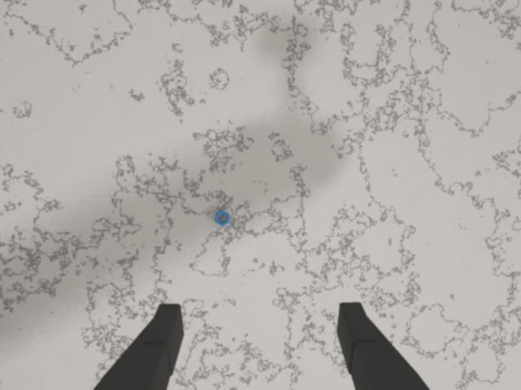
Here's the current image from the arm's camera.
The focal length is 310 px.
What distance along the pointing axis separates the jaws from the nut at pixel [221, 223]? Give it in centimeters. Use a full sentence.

To be level with the nut at pixel [221, 223], the gripper must still advance 23 centimeters.

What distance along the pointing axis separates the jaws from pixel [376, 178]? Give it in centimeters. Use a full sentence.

To be level with pixel [376, 178], the gripper must still advance 29 centimeters.

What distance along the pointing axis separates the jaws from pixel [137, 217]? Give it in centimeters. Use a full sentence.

To be level with pixel [137, 217], the gripper must still advance 23 centimeters.

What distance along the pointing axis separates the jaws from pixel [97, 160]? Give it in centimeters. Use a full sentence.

To be level with pixel [97, 160], the gripper must still advance 24 centimeters.

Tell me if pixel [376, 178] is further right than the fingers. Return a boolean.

True

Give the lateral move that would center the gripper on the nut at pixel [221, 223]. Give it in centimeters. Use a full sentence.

To line the gripper up with the nut at pixel [221, 223], it needs to move 4 centimeters left.

